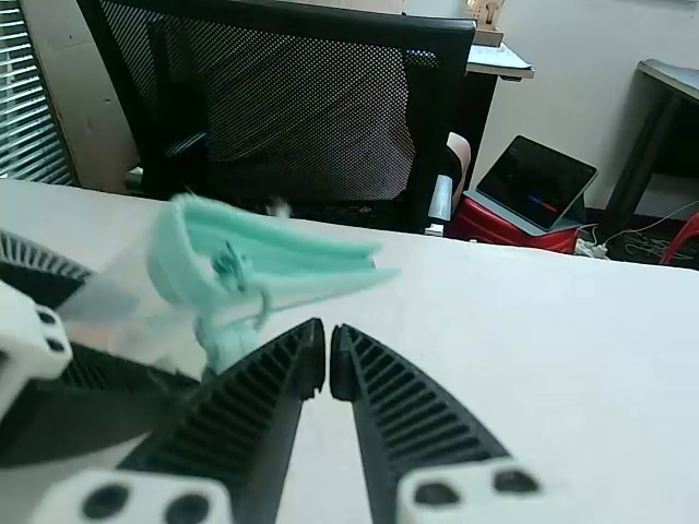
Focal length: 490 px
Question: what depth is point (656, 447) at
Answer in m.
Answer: 0.327

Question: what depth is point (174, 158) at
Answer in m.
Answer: 0.705

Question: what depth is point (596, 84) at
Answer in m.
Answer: 1.897

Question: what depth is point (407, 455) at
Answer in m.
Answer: 0.085

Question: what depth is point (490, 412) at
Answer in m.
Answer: 0.328

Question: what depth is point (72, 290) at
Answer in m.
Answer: 0.171

